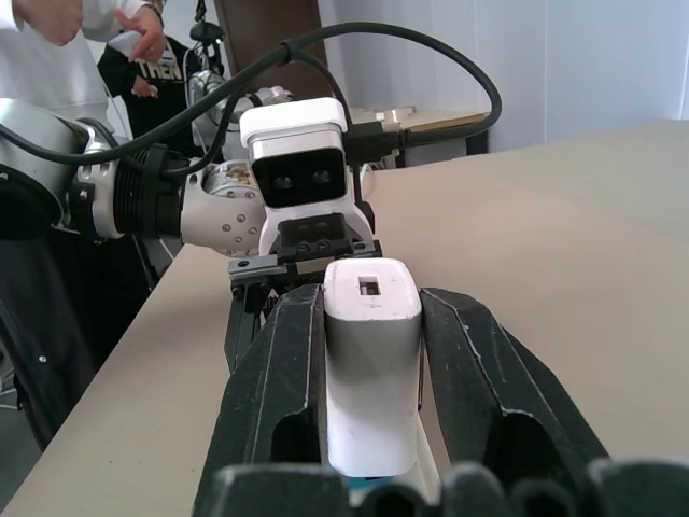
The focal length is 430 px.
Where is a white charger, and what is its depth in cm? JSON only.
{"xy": [371, 355], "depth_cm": 9.5}
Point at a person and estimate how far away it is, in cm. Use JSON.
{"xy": [65, 21], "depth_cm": 72.3}
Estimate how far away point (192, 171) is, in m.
0.268
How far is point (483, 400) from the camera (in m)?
0.063
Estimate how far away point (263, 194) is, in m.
0.201
